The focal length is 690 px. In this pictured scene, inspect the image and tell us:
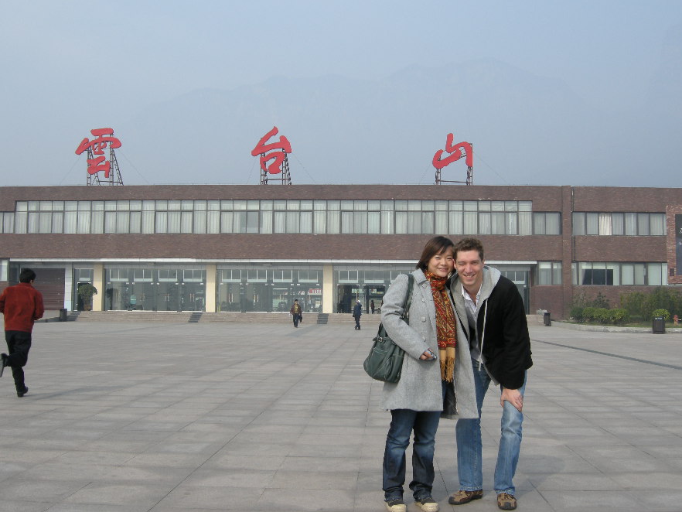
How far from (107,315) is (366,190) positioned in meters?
19.6

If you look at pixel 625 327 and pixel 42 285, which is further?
pixel 42 285

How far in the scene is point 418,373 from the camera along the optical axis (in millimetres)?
4255

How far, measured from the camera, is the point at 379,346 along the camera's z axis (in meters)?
4.33

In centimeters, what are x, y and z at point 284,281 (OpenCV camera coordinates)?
(-401, 183, 4858)

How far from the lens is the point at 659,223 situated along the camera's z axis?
4640 centimetres

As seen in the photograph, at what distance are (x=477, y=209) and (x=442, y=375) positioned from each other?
43921mm

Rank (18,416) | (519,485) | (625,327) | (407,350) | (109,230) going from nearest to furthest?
(407,350) < (519,485) < (18,416) < (625,327) < (109,230)

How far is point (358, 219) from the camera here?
47.7 m

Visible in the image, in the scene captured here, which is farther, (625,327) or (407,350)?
(625,327)

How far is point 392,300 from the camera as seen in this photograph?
4304 mm

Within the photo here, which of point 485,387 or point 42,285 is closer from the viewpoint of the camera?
point 485,387

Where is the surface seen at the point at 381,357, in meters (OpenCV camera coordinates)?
(0.25, 0.64, 4.29)

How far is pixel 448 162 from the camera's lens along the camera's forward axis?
4816 cm

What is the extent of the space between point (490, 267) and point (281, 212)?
143 ft

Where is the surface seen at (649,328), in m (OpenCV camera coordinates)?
(14.21, 3.33, 31.19)

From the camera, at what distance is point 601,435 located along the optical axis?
22.9ft

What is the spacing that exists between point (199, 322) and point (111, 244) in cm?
903

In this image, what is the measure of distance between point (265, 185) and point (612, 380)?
126 feet

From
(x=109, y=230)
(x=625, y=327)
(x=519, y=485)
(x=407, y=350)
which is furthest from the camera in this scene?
(x=109, y=230)

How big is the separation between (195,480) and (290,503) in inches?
37.3

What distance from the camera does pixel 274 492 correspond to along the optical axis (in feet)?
16.0

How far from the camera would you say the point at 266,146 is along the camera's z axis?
160 ft
